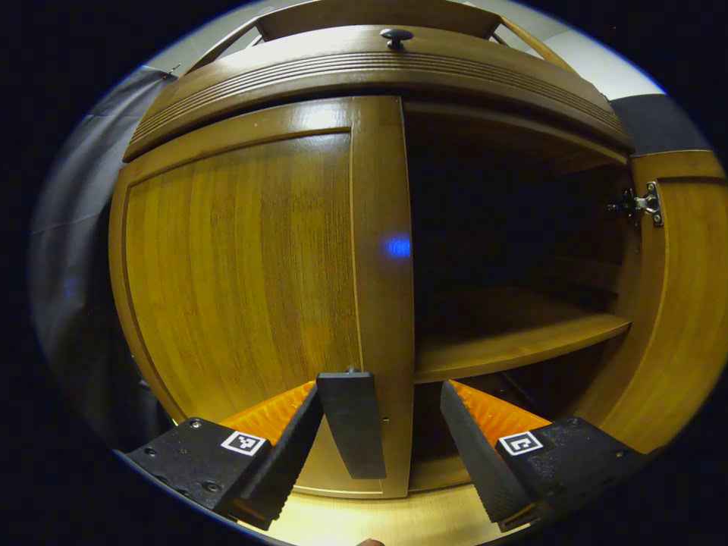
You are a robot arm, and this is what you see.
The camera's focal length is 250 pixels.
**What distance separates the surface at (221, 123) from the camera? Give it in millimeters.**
~113 mm

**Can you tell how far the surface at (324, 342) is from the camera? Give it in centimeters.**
~14.1 cm

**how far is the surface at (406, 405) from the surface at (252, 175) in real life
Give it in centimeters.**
~19.0 cm

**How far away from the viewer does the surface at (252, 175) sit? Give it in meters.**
~0.123 m

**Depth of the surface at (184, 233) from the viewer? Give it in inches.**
~5.2 in

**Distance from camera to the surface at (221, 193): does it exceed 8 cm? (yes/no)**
yes

